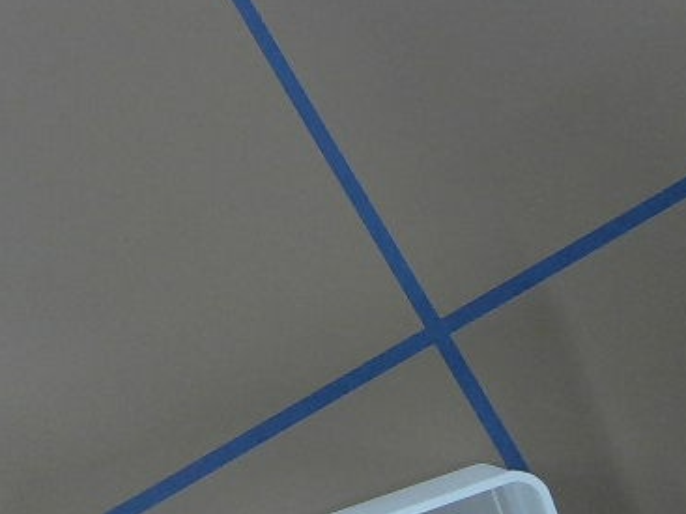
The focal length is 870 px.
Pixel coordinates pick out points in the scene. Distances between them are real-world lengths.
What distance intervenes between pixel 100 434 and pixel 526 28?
351 millimetres

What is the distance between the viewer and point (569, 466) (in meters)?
0.50

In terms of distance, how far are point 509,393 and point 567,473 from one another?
0.173ft

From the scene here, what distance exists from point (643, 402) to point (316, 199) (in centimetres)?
21.7

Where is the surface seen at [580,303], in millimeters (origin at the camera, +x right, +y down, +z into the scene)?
(135, 26, 508)

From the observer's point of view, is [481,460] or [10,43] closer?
[481,460]

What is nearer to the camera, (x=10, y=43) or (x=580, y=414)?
(x=580, y=414)

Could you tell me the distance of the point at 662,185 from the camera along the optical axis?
512 mm

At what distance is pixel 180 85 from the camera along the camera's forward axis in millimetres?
531

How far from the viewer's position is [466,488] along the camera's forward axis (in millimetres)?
405

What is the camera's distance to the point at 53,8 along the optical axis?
540mm

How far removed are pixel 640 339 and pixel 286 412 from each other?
0.20 meters

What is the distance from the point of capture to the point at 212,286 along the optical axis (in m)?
0.52

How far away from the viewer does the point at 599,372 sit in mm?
504

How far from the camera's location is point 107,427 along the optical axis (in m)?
0.51

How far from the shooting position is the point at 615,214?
0.51 m

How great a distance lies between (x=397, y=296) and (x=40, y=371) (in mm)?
218

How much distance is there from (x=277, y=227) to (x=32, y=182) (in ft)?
0.51

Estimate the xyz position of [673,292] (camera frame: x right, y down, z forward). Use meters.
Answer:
(0.187, 0.020, 0.506)

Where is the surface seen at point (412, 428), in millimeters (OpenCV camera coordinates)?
(39, 97, 506)
